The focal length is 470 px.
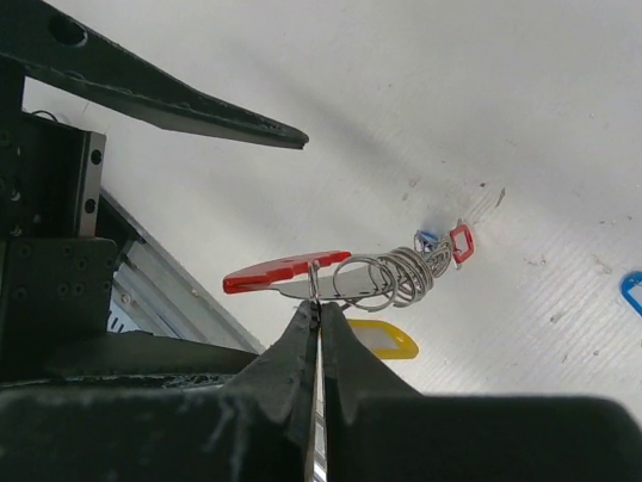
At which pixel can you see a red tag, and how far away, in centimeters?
(463, 241), 35.9 centimeters

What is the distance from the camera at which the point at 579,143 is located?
329 millimetres

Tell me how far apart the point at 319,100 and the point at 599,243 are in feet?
0.81

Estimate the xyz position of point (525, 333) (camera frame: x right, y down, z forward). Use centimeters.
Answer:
(15.4, 7.0, 34.5)

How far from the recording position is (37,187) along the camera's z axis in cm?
17.8

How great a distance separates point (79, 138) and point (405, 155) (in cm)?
25.5

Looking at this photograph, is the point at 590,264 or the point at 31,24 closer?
the point at 31,24

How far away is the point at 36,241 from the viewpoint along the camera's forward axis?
0.16m

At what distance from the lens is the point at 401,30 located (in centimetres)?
37.7

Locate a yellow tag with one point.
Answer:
(380, 341)

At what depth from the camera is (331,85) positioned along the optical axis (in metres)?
0.40

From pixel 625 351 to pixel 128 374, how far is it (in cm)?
32.8

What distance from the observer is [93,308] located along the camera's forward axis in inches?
7.44

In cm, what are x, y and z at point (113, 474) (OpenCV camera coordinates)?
(-1.4, 1.6, 3.0)

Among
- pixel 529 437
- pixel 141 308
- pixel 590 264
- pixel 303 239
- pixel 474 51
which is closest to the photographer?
pixel 529 437

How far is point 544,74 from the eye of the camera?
33.7 centimetres

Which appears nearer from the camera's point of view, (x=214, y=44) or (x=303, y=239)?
(x=303, y=239)

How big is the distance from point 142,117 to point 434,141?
10.08 inches

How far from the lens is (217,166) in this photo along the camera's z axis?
1.469 ft
